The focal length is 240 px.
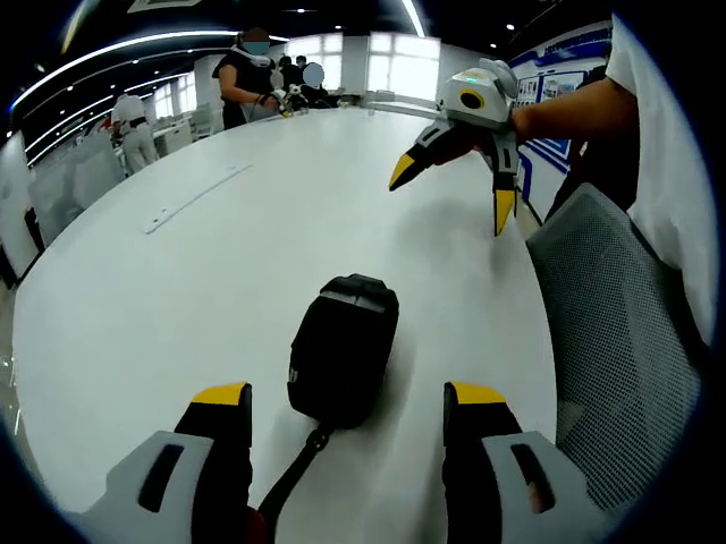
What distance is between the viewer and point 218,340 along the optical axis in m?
0.18

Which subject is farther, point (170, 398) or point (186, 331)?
point (186, 331)

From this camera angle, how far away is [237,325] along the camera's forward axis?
19.3 cm

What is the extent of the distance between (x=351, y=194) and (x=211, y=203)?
0.25 m

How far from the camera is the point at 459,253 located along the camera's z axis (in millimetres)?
289

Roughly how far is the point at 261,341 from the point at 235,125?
147.0 cm

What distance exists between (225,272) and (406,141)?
2.468 feet

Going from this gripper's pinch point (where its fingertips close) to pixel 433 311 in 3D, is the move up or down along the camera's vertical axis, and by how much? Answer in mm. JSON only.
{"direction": "up", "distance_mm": 24}

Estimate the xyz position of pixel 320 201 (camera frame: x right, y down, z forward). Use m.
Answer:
(-0.059, -0.116, 0.359)

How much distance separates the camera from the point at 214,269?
241 millimetres

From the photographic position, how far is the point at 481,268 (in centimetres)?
27.2

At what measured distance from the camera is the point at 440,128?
24.3cm

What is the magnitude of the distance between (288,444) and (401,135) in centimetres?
96.1

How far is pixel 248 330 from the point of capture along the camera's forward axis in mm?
192

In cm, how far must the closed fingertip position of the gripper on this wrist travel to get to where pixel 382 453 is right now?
6.4

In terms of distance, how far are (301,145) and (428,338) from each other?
2.094 feet

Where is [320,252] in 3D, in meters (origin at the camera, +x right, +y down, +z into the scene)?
(-0.043, -0.027, 0.272)

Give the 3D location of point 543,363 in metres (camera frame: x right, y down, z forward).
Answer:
(0.189, 0.090, 0.179)

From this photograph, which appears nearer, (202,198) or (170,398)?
(170,398)

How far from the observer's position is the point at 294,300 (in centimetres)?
22.0

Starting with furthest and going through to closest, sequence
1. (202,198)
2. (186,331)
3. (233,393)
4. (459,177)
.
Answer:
(459,177) → (202,198) → (186,331) → (233,393)

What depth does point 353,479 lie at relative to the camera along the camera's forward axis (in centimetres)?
11.4

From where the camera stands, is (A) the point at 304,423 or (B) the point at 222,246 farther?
(B) the point at 222,246

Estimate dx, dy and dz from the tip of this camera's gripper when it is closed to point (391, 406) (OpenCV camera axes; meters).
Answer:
(0.021, 0.036, 0.039)

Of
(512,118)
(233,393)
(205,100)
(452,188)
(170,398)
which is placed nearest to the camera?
(233,393)

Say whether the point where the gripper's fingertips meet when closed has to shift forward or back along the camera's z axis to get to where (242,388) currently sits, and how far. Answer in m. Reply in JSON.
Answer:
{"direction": "back", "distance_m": 0.024}

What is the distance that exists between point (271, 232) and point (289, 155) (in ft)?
1.15
